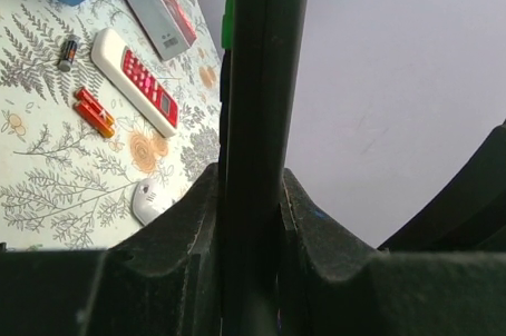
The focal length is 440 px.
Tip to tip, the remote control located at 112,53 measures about thirteen centimetres.
